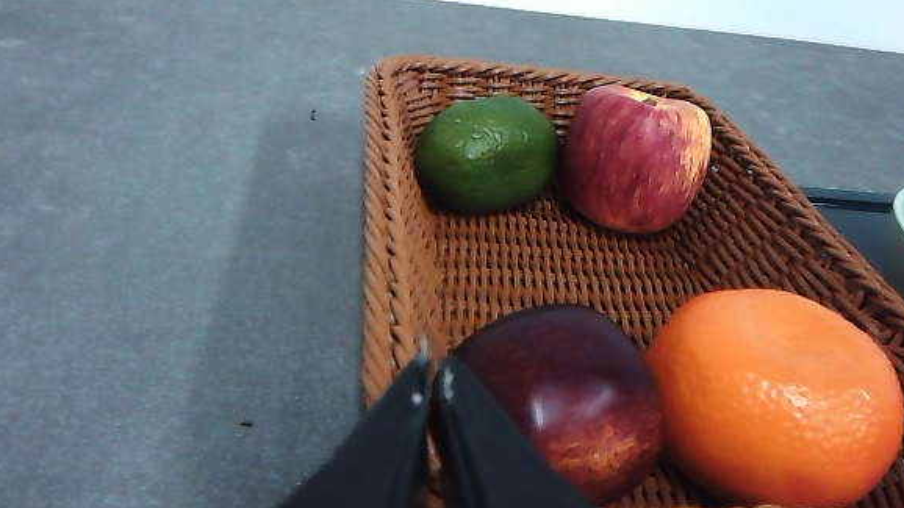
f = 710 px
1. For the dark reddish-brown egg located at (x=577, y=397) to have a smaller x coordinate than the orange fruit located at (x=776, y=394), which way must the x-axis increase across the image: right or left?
right
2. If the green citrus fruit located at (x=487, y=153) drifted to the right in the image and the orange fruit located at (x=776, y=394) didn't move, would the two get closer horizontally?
yes
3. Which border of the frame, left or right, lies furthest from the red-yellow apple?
left
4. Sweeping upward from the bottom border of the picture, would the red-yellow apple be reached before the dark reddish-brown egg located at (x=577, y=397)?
no
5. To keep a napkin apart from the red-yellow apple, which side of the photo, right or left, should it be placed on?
left
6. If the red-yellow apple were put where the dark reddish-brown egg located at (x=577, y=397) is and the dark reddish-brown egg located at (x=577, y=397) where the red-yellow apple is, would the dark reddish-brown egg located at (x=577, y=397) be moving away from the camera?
yes
